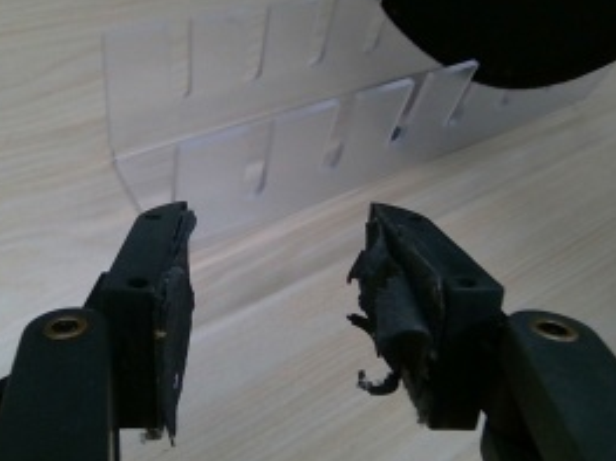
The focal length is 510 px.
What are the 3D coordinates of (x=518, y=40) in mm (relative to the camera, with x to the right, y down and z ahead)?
(87, -80, 225)

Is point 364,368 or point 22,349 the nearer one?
point 22,349

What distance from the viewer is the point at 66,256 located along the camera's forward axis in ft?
0.671

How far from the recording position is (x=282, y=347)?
0.207 meters

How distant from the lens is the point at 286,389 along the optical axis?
0.197 meters

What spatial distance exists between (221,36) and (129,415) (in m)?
0.188

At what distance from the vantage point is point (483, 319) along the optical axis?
0.079 metres

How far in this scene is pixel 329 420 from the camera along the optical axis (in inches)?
7.67

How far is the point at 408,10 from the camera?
25.1 cm

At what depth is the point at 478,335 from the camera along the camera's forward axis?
0.080m

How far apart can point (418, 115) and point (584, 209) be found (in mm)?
127

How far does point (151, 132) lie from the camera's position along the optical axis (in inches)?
9.55

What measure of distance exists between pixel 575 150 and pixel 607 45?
14.2 cm

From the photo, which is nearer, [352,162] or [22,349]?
[22,349]

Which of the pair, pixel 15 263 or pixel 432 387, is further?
pixel 15 263

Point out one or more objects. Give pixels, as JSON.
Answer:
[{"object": "clear rack", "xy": [291, 125]}]

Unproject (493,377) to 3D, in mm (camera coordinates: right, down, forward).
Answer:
(27, 22, 79)
